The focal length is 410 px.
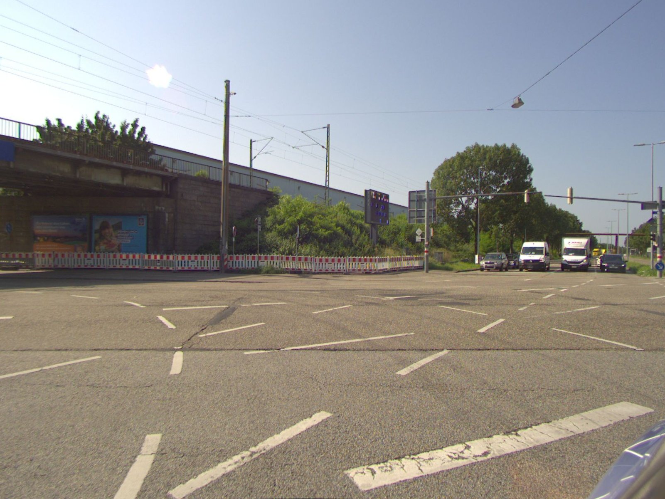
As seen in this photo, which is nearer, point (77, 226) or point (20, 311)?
point (20, 311)

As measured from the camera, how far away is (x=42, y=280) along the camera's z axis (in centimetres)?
1811

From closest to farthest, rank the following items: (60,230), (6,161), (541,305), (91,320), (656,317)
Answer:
1. (91,320)
2. (656,317)
3. (541,305)
4. (6,161)
5. (60,230)

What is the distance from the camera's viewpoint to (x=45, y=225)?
2600 cm

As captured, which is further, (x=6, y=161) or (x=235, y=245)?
(x=235, y=245)

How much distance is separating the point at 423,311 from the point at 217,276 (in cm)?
1554

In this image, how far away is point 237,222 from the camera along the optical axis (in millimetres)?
29223

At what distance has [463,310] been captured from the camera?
30.4ft

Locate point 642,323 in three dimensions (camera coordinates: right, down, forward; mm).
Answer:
(5676, 1304, 7972)

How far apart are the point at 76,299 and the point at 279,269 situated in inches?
611

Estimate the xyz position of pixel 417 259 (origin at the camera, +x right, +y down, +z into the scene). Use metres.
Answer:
(6.74, 0.79, 33.41)

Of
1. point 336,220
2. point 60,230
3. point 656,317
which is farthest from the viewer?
point 336,220

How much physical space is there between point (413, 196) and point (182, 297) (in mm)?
23109

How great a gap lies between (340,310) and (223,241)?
17546 mm

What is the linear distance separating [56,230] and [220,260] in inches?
449

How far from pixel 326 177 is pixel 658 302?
34.6 metres

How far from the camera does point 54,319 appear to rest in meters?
7.73

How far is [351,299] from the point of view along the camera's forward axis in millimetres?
10922

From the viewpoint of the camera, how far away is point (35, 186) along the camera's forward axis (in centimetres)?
2584

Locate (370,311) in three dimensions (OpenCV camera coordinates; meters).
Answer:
(0.81, 1.28, 8.96)

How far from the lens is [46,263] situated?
81.2 feet

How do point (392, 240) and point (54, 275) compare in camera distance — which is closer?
point (54, 275)

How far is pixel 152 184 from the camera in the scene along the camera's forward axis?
26.8m
